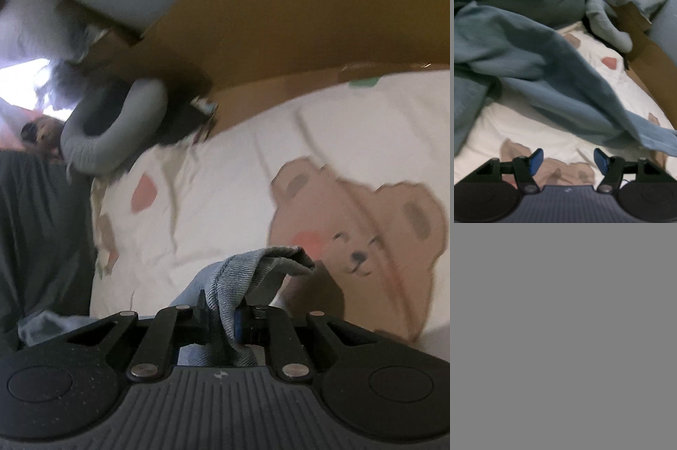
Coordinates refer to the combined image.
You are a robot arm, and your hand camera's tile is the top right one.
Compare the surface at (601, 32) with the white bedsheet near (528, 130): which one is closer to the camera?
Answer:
The white bedsheet near (528, 130) is closer.
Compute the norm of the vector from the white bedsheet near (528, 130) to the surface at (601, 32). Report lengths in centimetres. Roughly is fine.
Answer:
Approximately 46 centimetres.
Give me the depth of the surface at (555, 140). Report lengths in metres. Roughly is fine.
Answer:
Its depth is about 0.27 metres.
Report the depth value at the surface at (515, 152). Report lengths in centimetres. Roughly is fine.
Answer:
Around 23 centimetres.
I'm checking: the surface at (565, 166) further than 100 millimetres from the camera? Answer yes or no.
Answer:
yes
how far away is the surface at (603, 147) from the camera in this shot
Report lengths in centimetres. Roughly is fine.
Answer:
Close to 30 centimetres.
